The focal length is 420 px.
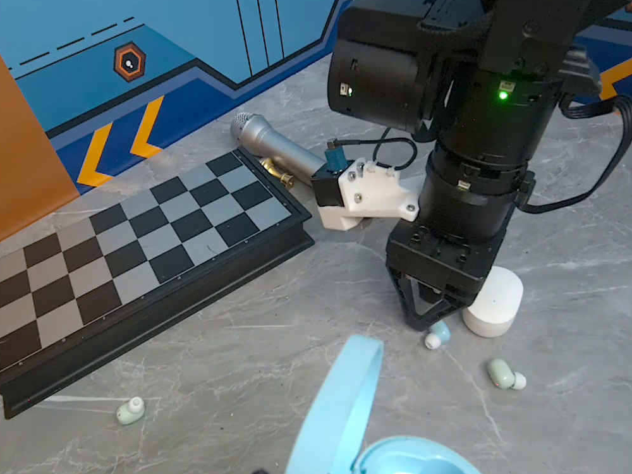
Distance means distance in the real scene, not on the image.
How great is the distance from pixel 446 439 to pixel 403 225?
0.485ft

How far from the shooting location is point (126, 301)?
37.2 centimetres

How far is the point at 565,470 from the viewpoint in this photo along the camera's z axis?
0.955 ft

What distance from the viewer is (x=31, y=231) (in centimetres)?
51.1

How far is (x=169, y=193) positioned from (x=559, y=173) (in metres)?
0.440

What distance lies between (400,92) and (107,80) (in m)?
0.451

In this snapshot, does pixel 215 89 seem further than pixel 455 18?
Yes

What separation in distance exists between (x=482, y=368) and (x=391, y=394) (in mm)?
76

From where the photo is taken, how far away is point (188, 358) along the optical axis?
370mm

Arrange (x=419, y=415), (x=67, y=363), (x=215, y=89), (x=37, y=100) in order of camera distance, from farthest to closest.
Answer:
(x=215, y=89) → (x=37, y=100) → (x=67, y=363) → (x=419, y=415)

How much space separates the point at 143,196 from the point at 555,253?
429mm

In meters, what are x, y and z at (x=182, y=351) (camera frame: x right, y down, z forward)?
(-0.122, 0.097, 0.375)

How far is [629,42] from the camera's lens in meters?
0.579

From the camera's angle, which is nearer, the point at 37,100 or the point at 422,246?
the point at 422,246

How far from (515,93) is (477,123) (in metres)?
0.024

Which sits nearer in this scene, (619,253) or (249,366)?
(249,366)

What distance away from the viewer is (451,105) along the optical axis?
265mm

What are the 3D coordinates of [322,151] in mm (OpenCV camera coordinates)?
(5, -106, 569)

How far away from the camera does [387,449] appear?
0.120 meters

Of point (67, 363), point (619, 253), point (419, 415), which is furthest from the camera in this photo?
point (619, 253)

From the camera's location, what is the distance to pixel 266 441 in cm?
31.5

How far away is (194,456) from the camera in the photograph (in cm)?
31.1

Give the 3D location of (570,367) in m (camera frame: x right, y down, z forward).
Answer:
(0.196, 0.095, 0.340)
